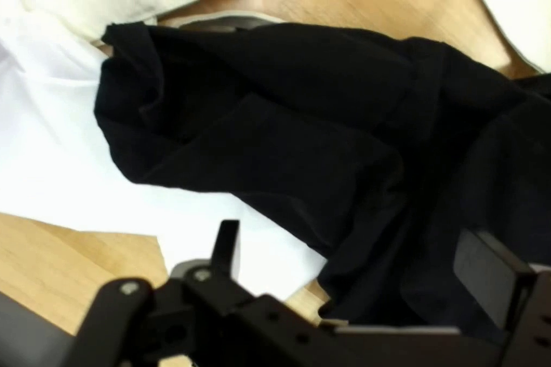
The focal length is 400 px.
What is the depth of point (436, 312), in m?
0.253
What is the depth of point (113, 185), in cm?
28.9
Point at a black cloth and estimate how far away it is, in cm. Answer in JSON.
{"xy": [370, 137], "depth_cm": 23.3}
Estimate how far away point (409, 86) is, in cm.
21.7
